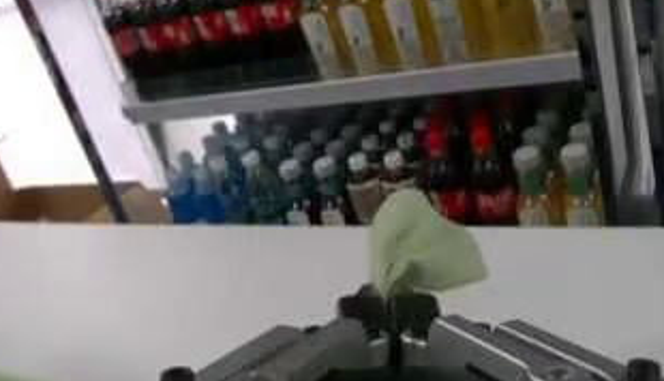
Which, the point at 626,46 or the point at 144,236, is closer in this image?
the point at 144,236

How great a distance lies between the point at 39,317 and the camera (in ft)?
1.858

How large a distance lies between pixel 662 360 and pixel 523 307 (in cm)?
8.1

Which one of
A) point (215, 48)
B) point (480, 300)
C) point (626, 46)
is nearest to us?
point (480, 300)

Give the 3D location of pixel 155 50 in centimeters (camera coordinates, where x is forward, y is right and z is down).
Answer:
(127.6, -31.4, -25.2)

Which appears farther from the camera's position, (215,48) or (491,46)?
(215,48)

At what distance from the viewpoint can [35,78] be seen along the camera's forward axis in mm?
2542

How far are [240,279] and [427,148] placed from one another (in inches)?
24.33

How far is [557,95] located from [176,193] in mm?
752

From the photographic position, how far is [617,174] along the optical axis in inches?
34.43

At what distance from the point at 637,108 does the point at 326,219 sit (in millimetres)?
593

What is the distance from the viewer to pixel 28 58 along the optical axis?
98.70 inches

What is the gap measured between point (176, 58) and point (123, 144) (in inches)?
49.60

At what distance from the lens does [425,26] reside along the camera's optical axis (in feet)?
3.277

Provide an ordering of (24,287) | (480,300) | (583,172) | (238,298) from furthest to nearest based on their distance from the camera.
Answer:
(583,172) > (24,287) > (238,298) > (480,300)

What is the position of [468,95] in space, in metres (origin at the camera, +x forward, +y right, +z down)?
(1.145, 0.223, -0.156)

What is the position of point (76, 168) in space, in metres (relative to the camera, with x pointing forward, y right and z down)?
(2.687, -0.947, -0.087)

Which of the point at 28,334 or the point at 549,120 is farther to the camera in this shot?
the point at 549,120

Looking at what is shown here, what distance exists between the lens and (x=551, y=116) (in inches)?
42.43

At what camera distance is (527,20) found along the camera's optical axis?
0.924 metres

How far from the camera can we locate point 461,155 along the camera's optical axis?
1.082 m

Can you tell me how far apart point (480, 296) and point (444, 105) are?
77.0cm

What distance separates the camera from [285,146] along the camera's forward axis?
4.365ft
